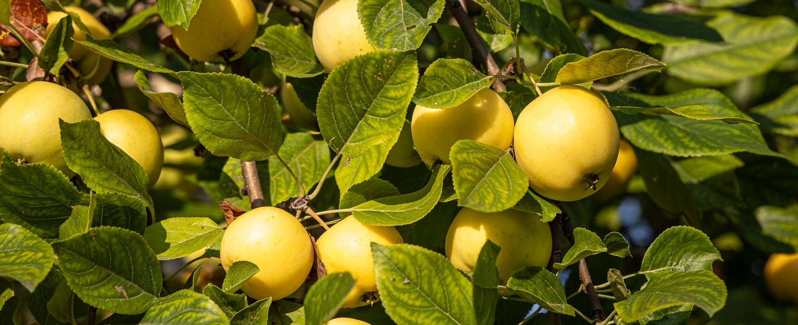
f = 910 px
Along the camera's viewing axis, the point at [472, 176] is 51.8 centimeters out.
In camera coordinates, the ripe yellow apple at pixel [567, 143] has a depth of 52.8 centimeters.
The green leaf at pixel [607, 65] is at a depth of 53.4 centimeters.
